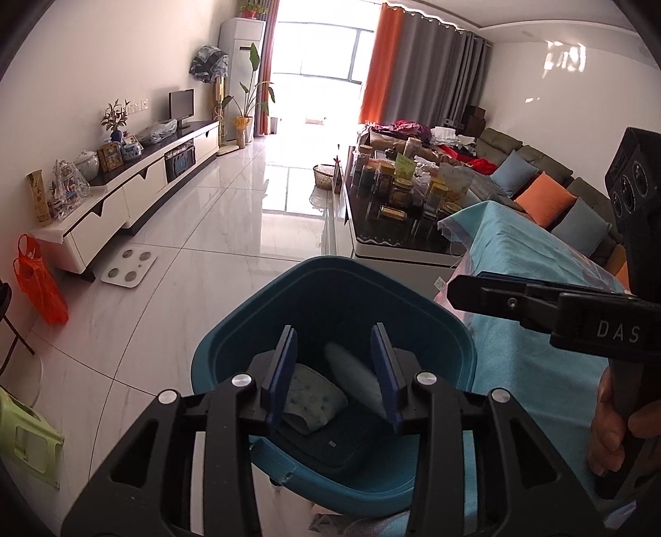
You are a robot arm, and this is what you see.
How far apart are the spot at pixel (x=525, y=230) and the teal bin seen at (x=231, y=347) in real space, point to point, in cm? ~41.6 cm
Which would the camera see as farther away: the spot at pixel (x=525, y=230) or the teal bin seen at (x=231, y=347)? the spot at pixel (x=525, y=230)
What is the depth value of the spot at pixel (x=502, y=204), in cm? ~151.3 cm
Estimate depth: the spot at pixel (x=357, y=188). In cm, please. ~114.5 cm
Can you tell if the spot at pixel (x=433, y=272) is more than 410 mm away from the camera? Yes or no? yes
